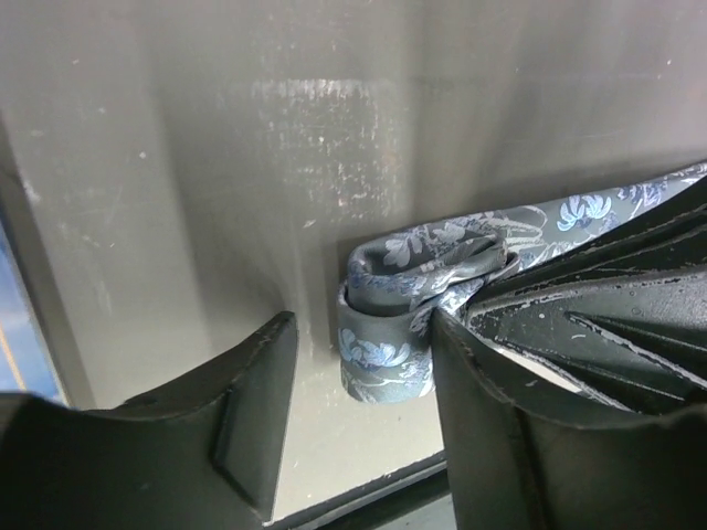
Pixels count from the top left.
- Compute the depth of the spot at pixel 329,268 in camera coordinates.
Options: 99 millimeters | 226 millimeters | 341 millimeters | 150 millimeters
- 150 millimeters
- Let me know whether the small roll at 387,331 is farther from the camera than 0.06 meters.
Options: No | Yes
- Yes
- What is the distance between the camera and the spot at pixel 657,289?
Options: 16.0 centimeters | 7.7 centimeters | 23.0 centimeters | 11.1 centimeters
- 11.1 centimeters
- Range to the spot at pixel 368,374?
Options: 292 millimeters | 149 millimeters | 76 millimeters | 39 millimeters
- 149 millimeters
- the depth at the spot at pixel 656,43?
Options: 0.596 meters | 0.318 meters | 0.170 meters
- 0.170 meters
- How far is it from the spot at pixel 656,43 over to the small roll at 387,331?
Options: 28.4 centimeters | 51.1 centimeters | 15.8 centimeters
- 15.8 centimeters
